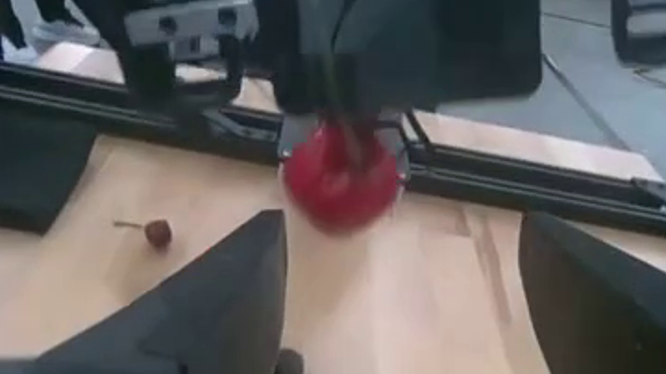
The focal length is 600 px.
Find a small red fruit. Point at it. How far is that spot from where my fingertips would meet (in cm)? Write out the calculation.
Where the fingertips would meet: at (393, 251), depth ≈ 10.9 cm
Small red fruit: at (341, 174), depth ≈ 12.1 cm
Ahead = object depth - fingertip depth = 12.1 - 10.9 = 1.2 cm
Right of the fingertips ≈ -0.9 cm
Down from the fingertips ≈ -1.3 cm
Straight-line distance = √(ahead² + right² + down²) = √(1.2² + (-0.9)² + (-1.3)²) = 2.0 cm
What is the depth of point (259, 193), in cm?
53.2
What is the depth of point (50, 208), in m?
0.43
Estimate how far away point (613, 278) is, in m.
0.07
